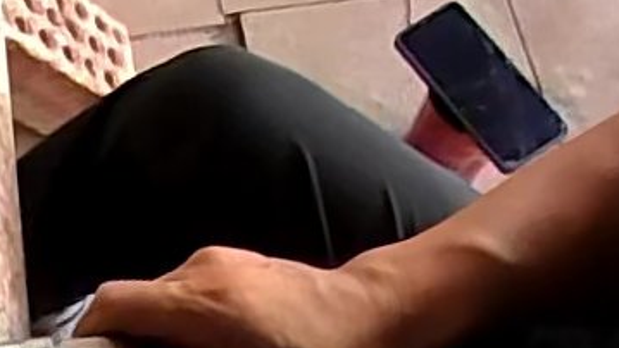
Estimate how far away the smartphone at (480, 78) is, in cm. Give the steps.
Edge pixels: (416, 21), (537, 155)
Actual size across the line of sight: about 16.3 cm
Size in pixels = sqrt((537 - 416)^2 + (155 - 21)^2) = 181 px
Focal length: about 1030 px
Depth = focal length * actual size / size in pixels = 1030 * 16.3 / 181 = 92.8 cm
